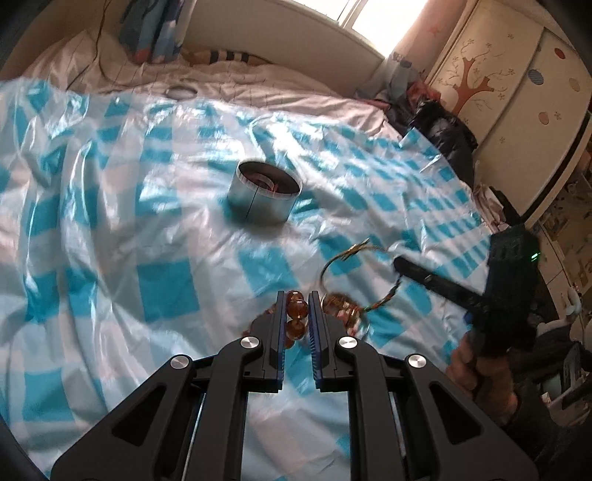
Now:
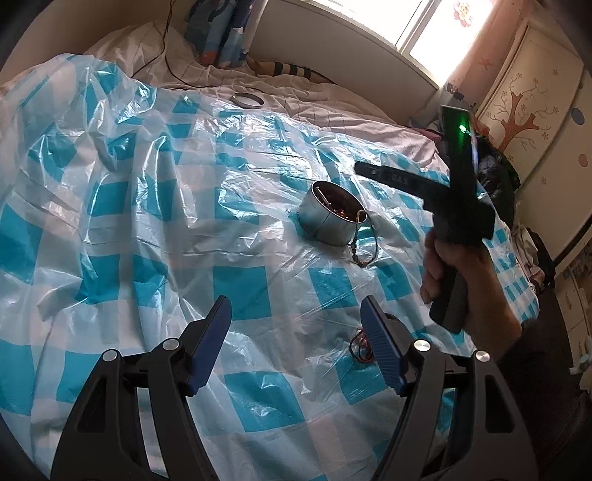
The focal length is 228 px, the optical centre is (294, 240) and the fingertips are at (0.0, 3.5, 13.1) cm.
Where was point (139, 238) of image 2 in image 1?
[68, 250]
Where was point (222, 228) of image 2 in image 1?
[142, 225]
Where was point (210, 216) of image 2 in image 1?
[131, 215]
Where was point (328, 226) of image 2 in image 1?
[256, 206]
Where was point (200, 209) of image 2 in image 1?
[122, 209]
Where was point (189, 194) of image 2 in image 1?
[112, 196]
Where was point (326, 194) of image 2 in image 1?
[253, 173]
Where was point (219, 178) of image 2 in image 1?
[143, 174]
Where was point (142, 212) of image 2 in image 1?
[70, 223]
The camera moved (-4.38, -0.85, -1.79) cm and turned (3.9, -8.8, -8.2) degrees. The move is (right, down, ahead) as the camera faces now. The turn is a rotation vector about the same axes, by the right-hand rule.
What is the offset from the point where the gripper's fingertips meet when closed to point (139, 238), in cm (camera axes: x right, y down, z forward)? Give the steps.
Match in image 1: (68, 250)
Lens distortion: too large to triangulate
Estimated depth ≈ 19.2 cm
Right of the camera ≈ -15.6 cm
Down from the camera ≈ -0.2 cm
From the fingertips = (right, down, depth) - fingertips = (-15.6, -0.2, 19.2) - (0.0, 3.5, 13.1) = (-15.6, -3.7, 6.1) cm
If I closed now, would that point be between the fingertips? no
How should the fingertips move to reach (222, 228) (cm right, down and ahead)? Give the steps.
Match in image 1: (142, 225)
Lens distortion: too large to triangulate
Estimated depth ≈ 24.4 cm
Right of the camera ≈ -8.0 cm
Down from the camera ≈ -1.4 cm
From the fingertips = (right, down, depth) - fingertips = (-8.0, -1.4, 24.4) - (0.0, 3.5, 13.1) = (-8.0, -4.9, 11.3) cm
If I closed now, would that point be between the fingertips? no
